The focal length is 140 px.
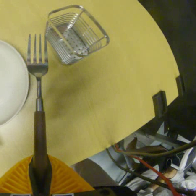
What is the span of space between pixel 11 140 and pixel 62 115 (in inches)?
5.07

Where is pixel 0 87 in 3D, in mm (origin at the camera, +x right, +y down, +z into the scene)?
(-189, -27, 222)

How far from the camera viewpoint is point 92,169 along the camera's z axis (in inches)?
20.55

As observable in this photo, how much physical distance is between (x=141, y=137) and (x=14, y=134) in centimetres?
116.6

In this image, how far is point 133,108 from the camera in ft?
1.23

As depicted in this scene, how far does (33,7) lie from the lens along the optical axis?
0.832 feet

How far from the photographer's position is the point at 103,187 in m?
0.40

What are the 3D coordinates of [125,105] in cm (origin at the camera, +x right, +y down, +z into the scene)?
(7.3, 2.0, 36.0)

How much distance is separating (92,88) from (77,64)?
0.07 m

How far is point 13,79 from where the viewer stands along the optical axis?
23.1cm

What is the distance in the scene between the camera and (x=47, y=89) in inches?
10.61

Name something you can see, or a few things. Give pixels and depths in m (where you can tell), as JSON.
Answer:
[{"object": "wood-handled steel fork", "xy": [38, 85]}, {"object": "wire cutlery holder", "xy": [76, 34]}, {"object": "pale wooden worktop", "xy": [89, 98], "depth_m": 0.312}]

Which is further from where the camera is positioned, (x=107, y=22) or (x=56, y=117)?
(x=107, y=22)

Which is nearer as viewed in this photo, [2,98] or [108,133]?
[2,98]

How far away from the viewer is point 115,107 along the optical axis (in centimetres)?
34.6

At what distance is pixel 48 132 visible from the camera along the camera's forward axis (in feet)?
0.89

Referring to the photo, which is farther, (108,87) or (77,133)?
(108,87)

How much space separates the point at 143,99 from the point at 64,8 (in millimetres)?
326
